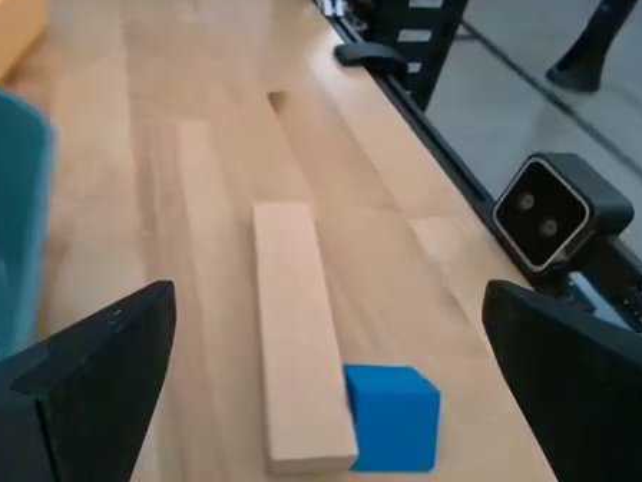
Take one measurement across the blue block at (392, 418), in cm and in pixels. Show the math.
True size ≈ 3.0 cm
Endpoints: (353, 418), (439, 418)
Size in the image = 439 - 353 = 86 px
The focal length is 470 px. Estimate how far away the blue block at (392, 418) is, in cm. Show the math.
Distance = focal length · true size / size in the image = 470 · 3.0 / 86 = 16.4 cm
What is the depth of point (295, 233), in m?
0.218
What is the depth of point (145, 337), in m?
0.089
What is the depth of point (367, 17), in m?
0.567
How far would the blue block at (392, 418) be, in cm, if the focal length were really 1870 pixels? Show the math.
Distance = focal length · true size / size in the image = 1870 · 3.0 / 86 = 65.2 cm
